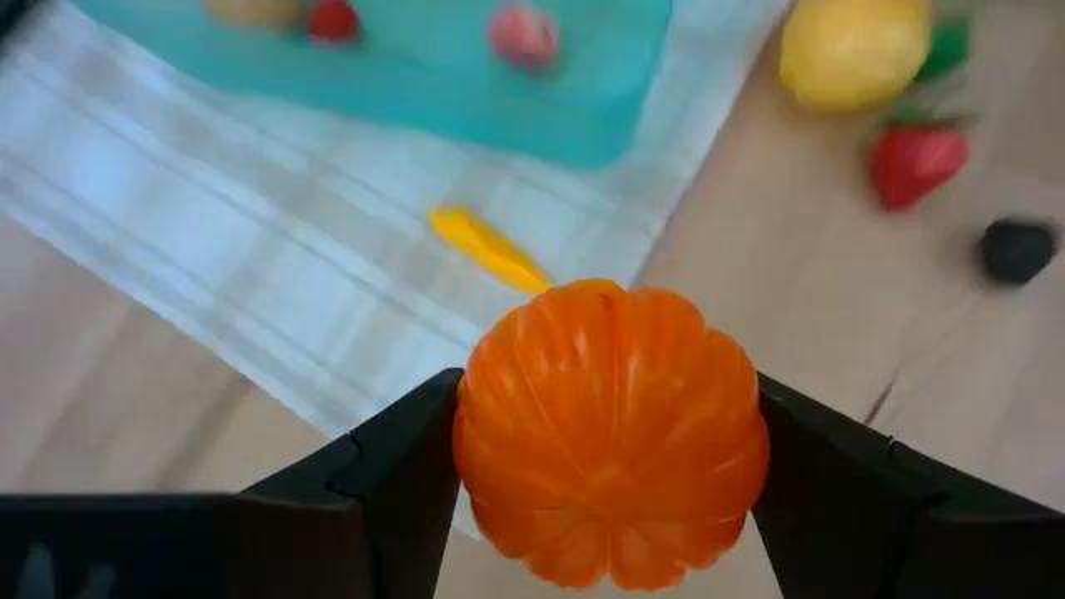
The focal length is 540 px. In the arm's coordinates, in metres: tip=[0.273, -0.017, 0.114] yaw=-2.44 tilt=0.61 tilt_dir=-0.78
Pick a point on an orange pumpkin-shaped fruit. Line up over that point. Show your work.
Orange pumpkin-shaped fruit: at (611, 441)
Spot straight below the gripper: (587, 398)
Gap right in the image ≈ 0.003 m
Gap up in the image ≈ -0.009 m
Image right, in the arm's axes = (cos(yaw), sin(yaw)) = (cos(-2.44), sin(-2.44)) = (-0.764, -0.645)
Image up, in the arm's axes = (-sin(yaw), cos(yaw)) = (0.645, -0.764)
Move = gap right × image right + gap up × image up = 0.003 × (-0.764, -0.645) + (-0.009) × (0.645, -0.764) = (-0.008, 0.005) m
Target = tip + move = (0.273, -0.017) + (-0.008, 0.005) = (0.265, -0.012) m
Length of the move = √((-0.008)² + 0.005²) = 0.009 m
Lined up already (within 0.02 m)? 0.009 < 0.02, so yes
